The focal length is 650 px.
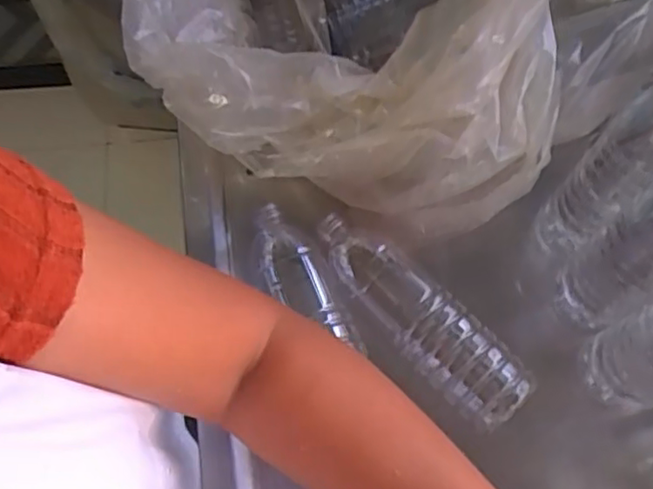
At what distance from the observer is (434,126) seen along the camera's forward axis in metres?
0.506

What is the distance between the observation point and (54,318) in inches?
9.85

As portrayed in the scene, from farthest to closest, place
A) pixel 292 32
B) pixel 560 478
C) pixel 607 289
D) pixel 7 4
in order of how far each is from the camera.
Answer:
pixel 7 4 → pixel 292 32 → pixel 560 478 → pixel 607 289

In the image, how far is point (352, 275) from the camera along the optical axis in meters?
0.524

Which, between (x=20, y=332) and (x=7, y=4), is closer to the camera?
(x=20, y=332)

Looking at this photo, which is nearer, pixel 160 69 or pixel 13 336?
pixel 13 336

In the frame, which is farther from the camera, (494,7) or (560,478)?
(560,478)

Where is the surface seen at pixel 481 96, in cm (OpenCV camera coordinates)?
(11.6, -11.2, 49.0)

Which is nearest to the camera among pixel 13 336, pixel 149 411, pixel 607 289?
pixel 13 336

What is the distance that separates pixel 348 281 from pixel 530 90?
0.207 metres

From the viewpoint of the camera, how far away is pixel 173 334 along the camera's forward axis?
0.997 ft

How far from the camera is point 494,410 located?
0.488m

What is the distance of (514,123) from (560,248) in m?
0.117

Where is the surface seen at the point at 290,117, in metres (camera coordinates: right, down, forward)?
(-0.030, -0.104, 0.534)

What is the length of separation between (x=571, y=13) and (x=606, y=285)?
0.239 meters

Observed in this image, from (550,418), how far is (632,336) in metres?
0.116

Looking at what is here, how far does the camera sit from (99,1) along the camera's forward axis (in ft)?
3.457

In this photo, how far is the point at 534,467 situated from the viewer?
54.1cm

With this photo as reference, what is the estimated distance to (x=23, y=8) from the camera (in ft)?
5.905

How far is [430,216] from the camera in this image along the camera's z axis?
0.533 m

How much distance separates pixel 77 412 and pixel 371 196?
322mm

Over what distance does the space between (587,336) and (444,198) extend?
0.516 feet

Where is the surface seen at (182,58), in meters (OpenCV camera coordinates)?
(-0.118, -0.153, 0.536)
